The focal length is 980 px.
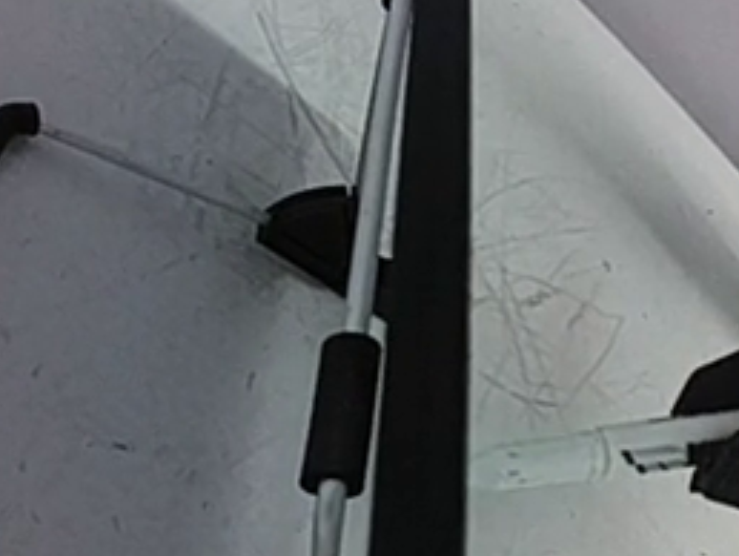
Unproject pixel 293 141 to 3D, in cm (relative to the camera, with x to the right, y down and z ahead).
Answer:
(-3.0, -5.3, 38.0)

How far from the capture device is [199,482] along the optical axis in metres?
0.281

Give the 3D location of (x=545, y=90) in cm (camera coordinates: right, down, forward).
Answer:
(9.9, -10.6, 53.7)

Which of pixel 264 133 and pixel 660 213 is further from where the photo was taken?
pixel 660 213

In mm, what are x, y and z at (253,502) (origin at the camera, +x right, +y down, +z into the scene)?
(-35, 68, 289)

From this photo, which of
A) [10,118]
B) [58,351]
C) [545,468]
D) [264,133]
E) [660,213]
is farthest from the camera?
[660,213]

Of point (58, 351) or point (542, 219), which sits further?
point (542, 219)

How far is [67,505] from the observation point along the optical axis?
0.822ft

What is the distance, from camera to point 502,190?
1.510ft

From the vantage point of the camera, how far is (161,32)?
0.364 metres

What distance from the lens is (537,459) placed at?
0.169m

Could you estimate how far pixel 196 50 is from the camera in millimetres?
371

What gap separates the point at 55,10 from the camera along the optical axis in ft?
1.096

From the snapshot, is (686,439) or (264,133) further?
(264,133)

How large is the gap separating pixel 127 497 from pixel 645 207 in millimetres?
377

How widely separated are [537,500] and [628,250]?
0.608ft

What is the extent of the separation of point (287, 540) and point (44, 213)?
125 mm

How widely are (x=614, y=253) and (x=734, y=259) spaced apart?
14.2 centimetres

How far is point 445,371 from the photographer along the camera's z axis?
0.084m

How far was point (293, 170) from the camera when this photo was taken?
1.220 ft

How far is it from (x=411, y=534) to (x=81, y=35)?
0.300m

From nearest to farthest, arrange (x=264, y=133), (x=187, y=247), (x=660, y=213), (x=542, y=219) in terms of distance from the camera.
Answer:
1. (x=187, y=247)
2. (x=264, y=133)
3. (x=542, y=219)
4. (x=660, y=213)
